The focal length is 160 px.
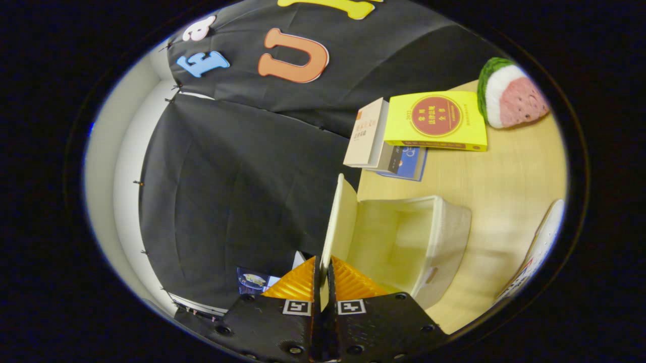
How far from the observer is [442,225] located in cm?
16.7

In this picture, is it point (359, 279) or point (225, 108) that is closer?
point (359, 279)

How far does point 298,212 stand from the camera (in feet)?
3.096

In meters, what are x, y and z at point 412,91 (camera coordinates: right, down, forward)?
(0.309, -0.394, 0.432)

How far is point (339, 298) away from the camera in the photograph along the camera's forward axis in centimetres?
7.3

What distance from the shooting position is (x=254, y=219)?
873 mm

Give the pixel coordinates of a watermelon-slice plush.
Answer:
(509, 96)

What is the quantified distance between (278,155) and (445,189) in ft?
2.674

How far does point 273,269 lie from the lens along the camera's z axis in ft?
3.044

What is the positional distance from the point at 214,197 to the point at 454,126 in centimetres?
111.5

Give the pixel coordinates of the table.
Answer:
(504, 176)

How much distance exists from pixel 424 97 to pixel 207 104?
45.20 inches

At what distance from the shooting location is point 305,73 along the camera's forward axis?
0.494 meters

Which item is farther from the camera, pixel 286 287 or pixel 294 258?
pixel 294 258

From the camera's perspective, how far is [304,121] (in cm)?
88.4

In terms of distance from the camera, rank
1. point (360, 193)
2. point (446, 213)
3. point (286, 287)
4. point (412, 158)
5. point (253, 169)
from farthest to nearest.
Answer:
point (253, 169), point (360, 193), point (412, 158), point (446, 213), point (286, 287)

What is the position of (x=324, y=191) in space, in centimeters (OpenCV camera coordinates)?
(-2.0, 4.2, 96.6)

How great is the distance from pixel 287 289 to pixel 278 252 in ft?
3.269

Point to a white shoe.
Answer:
(542, 244)

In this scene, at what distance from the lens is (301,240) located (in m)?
0.968

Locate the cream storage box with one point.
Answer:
(444, 236)
